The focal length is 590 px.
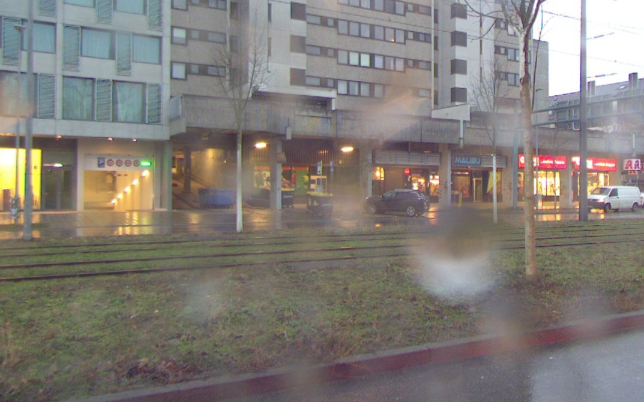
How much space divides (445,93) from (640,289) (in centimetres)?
5451

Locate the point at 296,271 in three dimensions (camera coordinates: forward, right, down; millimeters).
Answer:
(8415, -354, 951)

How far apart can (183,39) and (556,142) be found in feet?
108

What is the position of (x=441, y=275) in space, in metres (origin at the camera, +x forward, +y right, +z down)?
(8.34, 1.70, 1.02)

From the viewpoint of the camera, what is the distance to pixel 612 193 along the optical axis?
44.8m

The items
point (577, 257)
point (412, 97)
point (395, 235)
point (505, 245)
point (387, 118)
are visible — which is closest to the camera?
point (577, 257)

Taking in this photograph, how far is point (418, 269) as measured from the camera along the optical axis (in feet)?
28.7

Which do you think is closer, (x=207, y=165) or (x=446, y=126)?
(x=446, y=126)

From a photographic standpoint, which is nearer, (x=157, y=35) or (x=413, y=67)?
(x=157, y=35)

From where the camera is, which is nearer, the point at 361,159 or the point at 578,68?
the point at 578,68

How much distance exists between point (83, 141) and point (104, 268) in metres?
30.5

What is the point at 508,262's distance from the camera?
9.47 metres

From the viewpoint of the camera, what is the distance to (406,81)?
58956 millimetres

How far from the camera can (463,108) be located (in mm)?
55314

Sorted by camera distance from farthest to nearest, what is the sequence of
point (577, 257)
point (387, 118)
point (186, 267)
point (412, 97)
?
1. point (412, 97)
2. point (387, 118)
3. point (577, 257)
4. point (186, 267)

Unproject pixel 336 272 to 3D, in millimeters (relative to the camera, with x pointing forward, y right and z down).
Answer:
(8428, 212, 965)

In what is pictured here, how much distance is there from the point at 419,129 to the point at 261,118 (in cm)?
1350

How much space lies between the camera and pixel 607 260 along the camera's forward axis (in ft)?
31.8

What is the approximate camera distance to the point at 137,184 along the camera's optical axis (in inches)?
1515

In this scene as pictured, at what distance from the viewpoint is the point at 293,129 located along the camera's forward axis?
129 feet

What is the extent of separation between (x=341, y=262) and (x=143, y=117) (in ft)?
97.9

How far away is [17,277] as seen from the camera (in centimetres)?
796

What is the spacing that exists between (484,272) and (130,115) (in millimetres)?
33215
